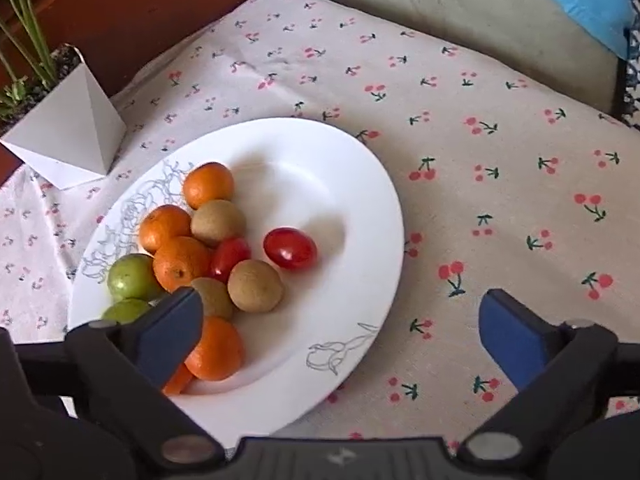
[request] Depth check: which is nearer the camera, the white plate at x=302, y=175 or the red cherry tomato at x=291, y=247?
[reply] The red cherry tomato, by the look of it.
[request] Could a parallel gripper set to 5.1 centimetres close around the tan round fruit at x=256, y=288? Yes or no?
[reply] Yes
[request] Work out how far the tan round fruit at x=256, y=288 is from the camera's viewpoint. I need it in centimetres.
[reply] It's roughly 23.2 centimetres from the lens.
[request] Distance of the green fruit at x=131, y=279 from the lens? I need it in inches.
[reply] The depth is 10.0 inches.
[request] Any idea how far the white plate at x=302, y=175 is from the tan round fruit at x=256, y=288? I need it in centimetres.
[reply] Somewhere around 8.2 centimetres.
